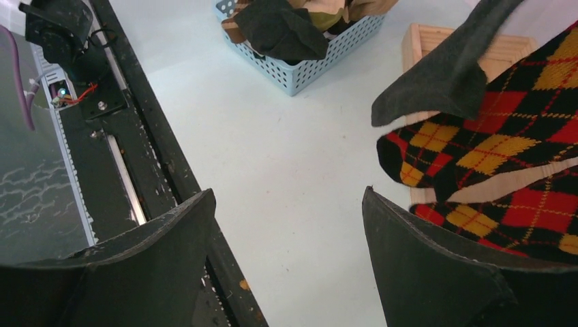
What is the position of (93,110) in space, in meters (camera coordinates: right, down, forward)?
(-0.340, -0.092, 0.498)

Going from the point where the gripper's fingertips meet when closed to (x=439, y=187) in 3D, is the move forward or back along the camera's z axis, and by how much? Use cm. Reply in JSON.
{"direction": "forward", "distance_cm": 9.1}

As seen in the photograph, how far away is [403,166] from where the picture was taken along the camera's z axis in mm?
332

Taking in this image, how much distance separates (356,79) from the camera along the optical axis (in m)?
0.559

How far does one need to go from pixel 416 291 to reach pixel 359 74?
53.1 centimetres

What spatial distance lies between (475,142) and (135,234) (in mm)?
230

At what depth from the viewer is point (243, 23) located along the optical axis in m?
0.436

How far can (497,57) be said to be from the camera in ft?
1.905

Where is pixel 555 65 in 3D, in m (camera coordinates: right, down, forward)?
(0.150, -0.056, 0.165)

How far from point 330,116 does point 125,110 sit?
36.0 centimetres

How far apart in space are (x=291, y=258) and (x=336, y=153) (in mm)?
184

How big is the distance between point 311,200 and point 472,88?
0.960 feet

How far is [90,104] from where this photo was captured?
50.3 cm

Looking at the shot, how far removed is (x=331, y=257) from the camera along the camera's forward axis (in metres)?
0.416

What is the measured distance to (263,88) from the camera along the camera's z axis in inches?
21.35

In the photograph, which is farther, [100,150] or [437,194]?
[100,150]

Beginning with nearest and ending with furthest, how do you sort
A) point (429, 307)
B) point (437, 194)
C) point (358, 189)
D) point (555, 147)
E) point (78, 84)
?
1. point (429, 307)
2. point (555, 147)
3. point (437, 194)
4. point (358, 189)
5. point (78, 84)

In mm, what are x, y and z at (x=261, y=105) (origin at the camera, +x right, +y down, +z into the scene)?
(-54, -103, 525)

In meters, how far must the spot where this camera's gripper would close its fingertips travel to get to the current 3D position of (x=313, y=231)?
0.295

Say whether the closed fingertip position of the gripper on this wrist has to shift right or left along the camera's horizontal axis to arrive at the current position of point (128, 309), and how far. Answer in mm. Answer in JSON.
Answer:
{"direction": "left", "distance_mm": 37}

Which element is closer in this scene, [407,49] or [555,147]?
[555,147]

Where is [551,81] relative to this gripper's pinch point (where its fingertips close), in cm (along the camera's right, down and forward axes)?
(15.2, -6.4, 1.9)

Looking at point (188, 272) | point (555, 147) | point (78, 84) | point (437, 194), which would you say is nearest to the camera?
point (188, 272)

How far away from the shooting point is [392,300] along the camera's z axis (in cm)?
10.4

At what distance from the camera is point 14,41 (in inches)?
22.22

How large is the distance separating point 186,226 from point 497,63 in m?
0.694

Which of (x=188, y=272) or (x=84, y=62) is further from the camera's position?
(x=84, y=62)
